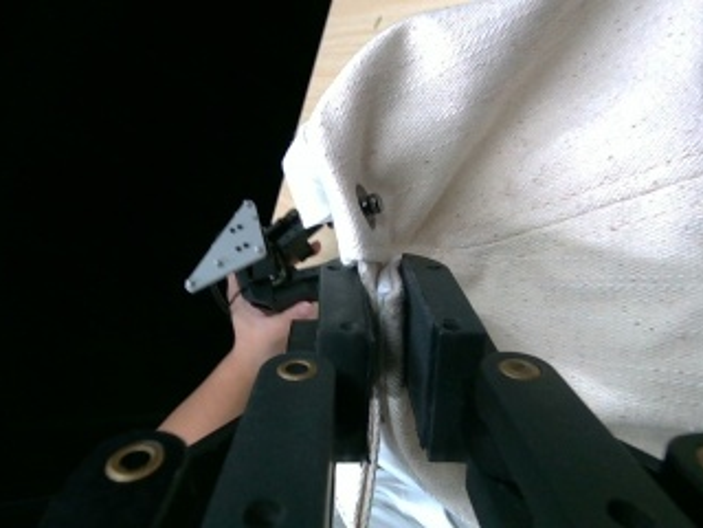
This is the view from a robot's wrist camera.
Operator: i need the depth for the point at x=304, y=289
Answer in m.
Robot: It's 0.43 metres away.
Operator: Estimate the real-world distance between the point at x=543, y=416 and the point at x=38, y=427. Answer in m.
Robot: It comes to 1.37 metres.
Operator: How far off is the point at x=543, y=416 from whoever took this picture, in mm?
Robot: The depth is 62 millimetres.
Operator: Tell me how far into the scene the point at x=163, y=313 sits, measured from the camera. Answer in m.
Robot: The depth is 1.22 metres.
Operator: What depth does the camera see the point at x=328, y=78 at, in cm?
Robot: Maybe 61 centimetres.
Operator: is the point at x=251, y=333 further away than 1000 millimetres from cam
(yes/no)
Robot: No
